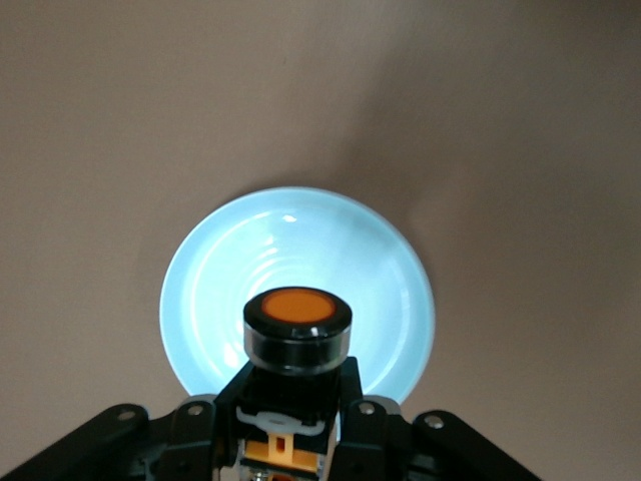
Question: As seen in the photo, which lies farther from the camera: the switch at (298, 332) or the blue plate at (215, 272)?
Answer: the blue plate

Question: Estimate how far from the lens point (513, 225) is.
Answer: 26.3 cm

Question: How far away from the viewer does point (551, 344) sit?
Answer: 27.9 cm

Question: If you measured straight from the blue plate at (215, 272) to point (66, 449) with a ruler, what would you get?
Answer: 17.3 cm

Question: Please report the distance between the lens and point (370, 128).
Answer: 25.4 cm

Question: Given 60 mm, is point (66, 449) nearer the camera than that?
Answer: nope

